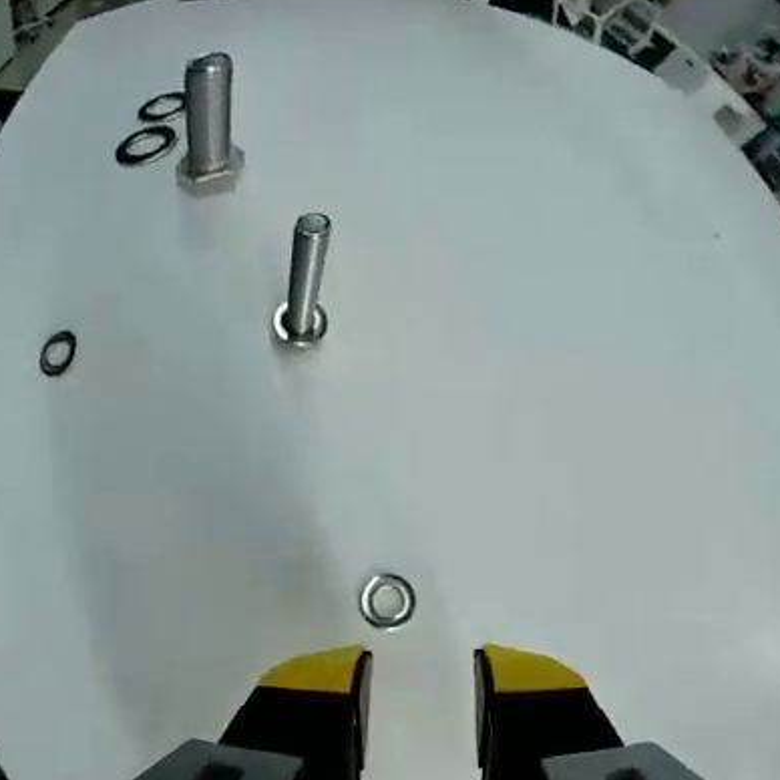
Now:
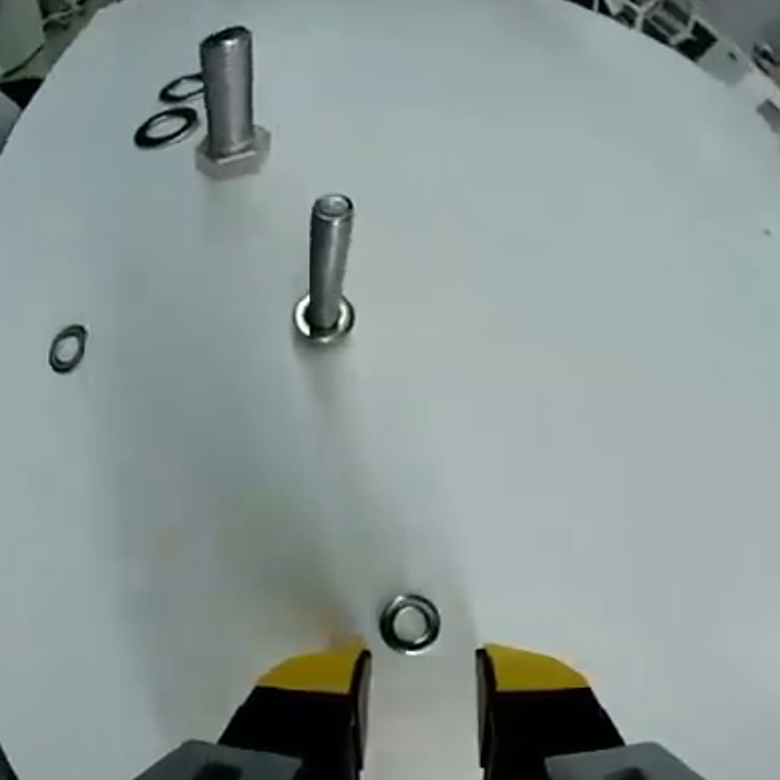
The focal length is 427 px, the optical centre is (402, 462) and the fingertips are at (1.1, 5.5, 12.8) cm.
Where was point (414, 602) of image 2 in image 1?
[390, 581]
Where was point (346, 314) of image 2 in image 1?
[320, 320]
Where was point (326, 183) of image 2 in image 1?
[303, 202]
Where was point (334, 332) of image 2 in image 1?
[310, 337]
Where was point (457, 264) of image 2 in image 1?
[422, 274]
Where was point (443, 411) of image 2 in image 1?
[412, 409]
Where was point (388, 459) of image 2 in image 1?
[363, 454]
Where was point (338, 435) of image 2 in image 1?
[316, 432]
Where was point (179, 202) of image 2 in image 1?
[159, 216]
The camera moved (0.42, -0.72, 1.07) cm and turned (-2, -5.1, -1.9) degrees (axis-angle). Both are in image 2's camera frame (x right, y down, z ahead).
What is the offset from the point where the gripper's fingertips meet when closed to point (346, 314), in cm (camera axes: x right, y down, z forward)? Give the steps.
Match in image 1: (320, 320)
Lens distortion: too large to triangulate
Depth ≈ 13.4 cm
Right of the camera ≈ -1.8 cm
Down from the camera ≈ -4.9 cm
From the fingertips = (right, down, depth) - fingertips = (-1.8, -4.9, 13.4) - (1.1, 5.5, 12.8) = (-2.9, -10.4, 0.6) cm
Between the fingers? no
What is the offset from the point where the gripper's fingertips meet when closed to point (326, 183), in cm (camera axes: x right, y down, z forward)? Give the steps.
Match in image 1: (303, 202)
Lens distortion: too large to triangulate
Depth ≈ 15.0 cm
Right of the camera ≈ -3.2 cm
Down from the camera ≈ -11.8 cm
From the fingertips = (right, down, depth) - fingertips = (-3.2, -11.8, 15.0) - (1.1, 5.5, 12.8) = (-4.3, -17.3, 2.2) cm
Between the fingers? no
